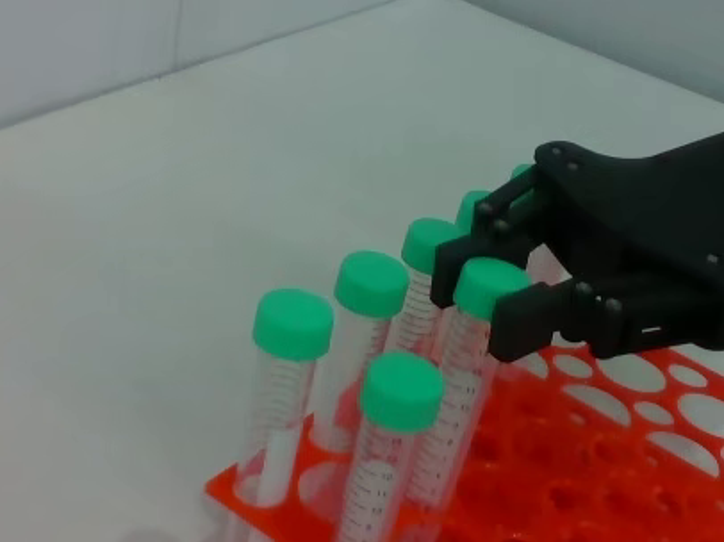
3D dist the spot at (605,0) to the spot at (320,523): 0.756 metres
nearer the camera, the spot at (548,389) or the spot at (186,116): the spot at (548,389)
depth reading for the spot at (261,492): 0.314 metres
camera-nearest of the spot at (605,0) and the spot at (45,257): the spot at (45,257)
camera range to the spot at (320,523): 0.315 metres
